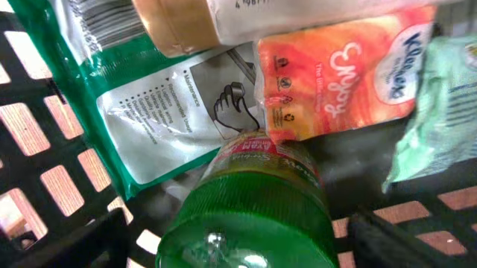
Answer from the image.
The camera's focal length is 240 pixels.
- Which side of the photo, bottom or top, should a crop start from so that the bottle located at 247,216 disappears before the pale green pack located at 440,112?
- Bottom
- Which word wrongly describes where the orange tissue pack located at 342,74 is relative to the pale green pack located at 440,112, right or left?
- Right
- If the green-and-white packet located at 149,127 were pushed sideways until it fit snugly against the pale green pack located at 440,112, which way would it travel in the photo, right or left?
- Right
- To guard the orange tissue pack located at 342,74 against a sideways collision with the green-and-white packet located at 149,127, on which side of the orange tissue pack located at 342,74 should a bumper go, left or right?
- Left
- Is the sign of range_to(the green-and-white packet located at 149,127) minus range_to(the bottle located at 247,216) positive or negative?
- Positive
